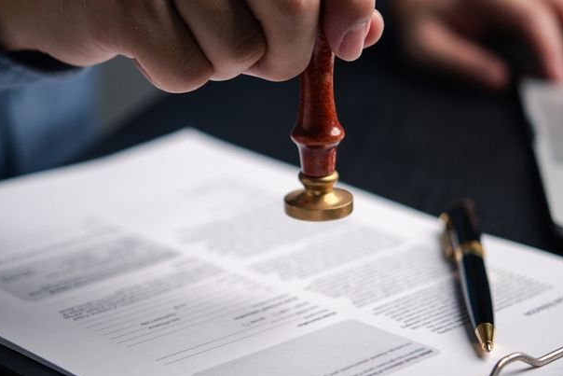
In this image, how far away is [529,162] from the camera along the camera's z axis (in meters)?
0.71

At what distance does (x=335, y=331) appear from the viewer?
0.41 m

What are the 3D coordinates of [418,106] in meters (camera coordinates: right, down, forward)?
(0.14, -0.08, 0.86)

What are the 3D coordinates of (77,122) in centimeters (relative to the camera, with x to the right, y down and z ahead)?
(-25, -8, 106)

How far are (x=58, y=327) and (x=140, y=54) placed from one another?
0.46 feet

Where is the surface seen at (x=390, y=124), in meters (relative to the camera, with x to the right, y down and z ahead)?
(0.10, -0.06, 0.80)

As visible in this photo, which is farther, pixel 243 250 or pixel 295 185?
pixel 295 185

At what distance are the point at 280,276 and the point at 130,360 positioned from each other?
114mm

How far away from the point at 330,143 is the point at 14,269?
0.19 meters

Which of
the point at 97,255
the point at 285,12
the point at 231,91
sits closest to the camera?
the point at 285,12

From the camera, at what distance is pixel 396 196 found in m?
0.62

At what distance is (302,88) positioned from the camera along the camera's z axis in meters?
0.45

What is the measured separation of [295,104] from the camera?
85 cm

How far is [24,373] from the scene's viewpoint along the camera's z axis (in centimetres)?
38

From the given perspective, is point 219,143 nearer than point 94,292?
No

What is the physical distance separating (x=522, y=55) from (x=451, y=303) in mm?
578

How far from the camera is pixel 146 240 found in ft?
1.72

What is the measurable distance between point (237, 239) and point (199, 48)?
0.46 ft

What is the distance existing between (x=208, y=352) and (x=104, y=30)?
17 cm

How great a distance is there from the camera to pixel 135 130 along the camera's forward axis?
0.77 meters

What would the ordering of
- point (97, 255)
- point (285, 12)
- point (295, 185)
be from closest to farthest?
point (285, 12) < point (97, 255) < point (295, 185)

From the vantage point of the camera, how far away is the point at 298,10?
15.7 inches

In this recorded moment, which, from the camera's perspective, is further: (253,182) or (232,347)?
(253,182)
